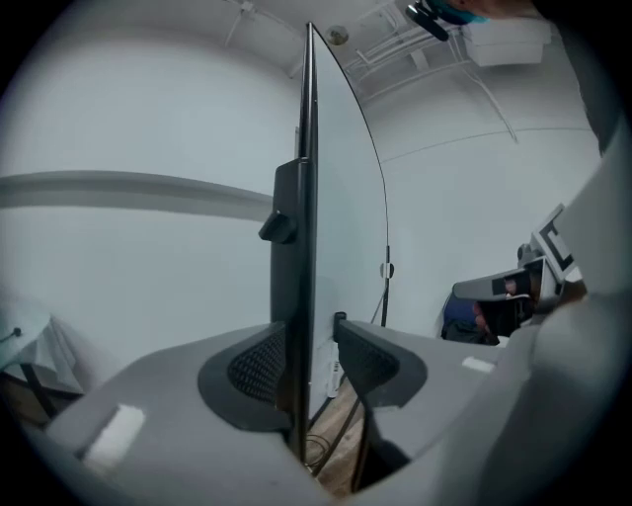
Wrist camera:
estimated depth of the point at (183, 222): 627 mm
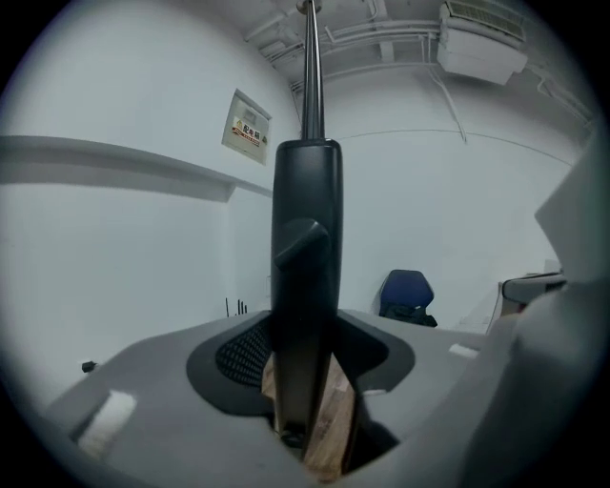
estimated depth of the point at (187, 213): 701 mm
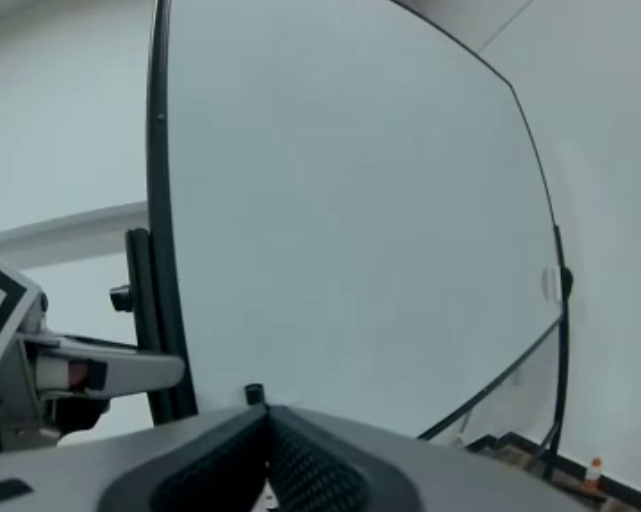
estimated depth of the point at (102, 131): 806 mm
